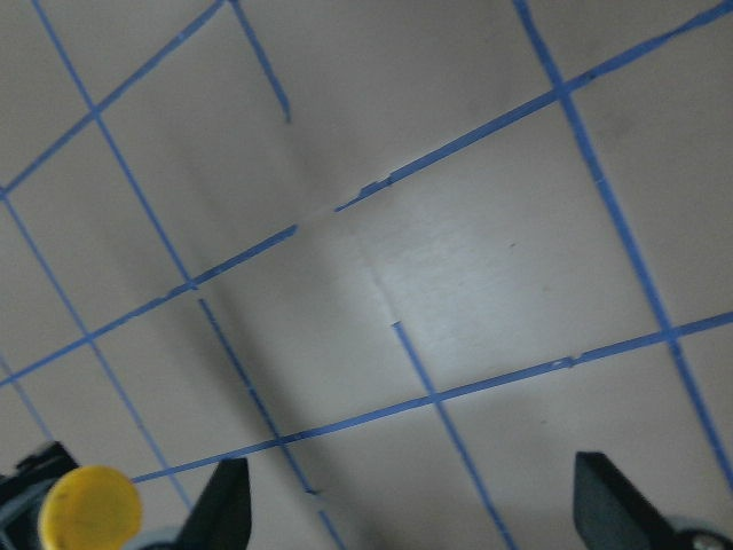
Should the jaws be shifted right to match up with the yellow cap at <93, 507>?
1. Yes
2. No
2. No
